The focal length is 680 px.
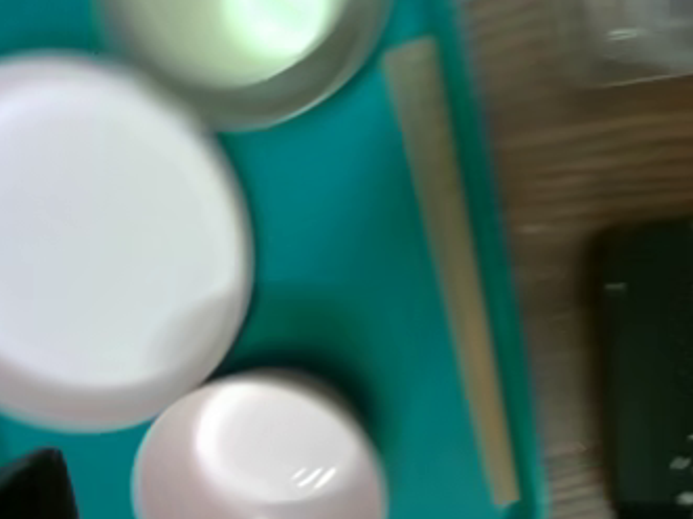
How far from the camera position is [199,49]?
0.998 ft

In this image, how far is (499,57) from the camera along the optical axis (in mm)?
311

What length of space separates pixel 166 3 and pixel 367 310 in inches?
6.73

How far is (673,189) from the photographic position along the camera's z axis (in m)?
0.312

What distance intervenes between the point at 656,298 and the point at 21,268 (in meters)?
0.319

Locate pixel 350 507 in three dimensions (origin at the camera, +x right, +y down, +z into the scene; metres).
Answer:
(0.003, 0.124, 0.344)

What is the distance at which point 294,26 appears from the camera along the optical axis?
312mm

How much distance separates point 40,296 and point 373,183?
0.596ft

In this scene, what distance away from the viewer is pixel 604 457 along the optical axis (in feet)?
1.139

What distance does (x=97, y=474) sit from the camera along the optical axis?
15.32 inches

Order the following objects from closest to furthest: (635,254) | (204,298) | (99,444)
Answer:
(635,254), (204,298), (99,444)

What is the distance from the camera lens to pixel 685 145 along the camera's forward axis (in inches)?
12.07

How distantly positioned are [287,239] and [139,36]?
0.115 meters

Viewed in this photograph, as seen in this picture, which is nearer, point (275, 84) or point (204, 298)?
point (275, 84)

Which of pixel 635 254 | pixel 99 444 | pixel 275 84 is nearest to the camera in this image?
pixel 275 84

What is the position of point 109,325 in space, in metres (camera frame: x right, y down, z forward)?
(-0.120, 0.034, 0.359)

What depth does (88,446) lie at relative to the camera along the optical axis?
386 mm

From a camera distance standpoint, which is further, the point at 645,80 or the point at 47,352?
the point at 47,352

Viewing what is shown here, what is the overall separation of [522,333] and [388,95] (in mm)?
134

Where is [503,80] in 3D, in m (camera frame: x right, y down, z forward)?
(0.074, -0.084, 0.313)

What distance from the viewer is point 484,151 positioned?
1.013 ft

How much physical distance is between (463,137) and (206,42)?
12.4 centimetres

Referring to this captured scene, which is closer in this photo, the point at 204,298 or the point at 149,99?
the point at 149,99
